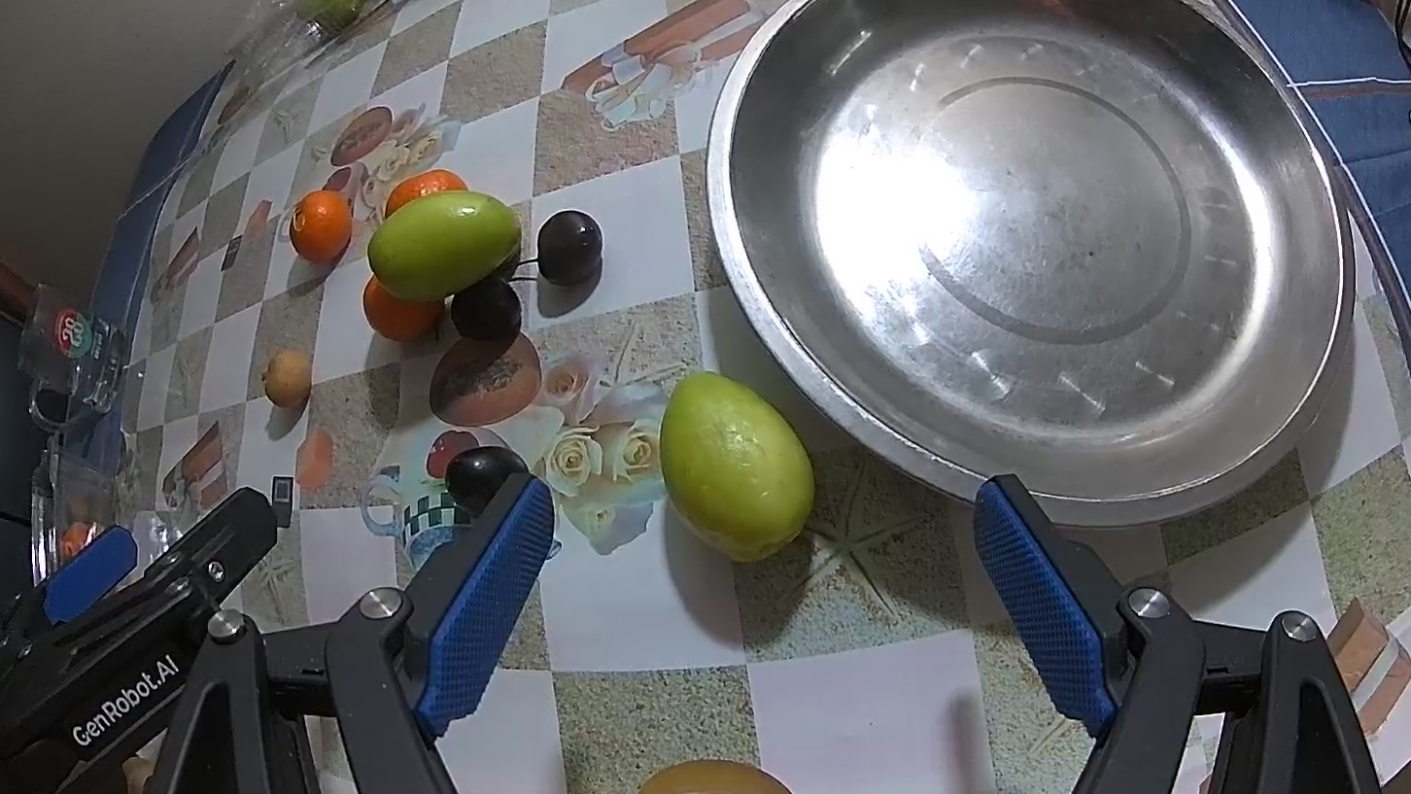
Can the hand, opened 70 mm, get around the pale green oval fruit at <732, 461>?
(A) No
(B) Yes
(B) Yes
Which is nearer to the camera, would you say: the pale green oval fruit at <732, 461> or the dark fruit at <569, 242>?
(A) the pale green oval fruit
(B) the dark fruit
(A) the pale green oval fruit
